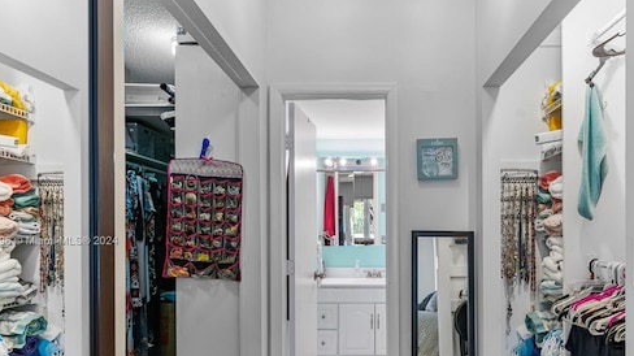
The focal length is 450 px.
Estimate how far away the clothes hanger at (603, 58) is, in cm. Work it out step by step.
Endpoints: (625, 33), (587, 84)
Actual size ≈ 27.9 cm
Size in pixels = √((625 - 587)² + (84 - 33)²) = 64 px
Distance from the camera = focal length · actual size / size in pixels = 450 · 27.9 / 64 = 196.2 cm
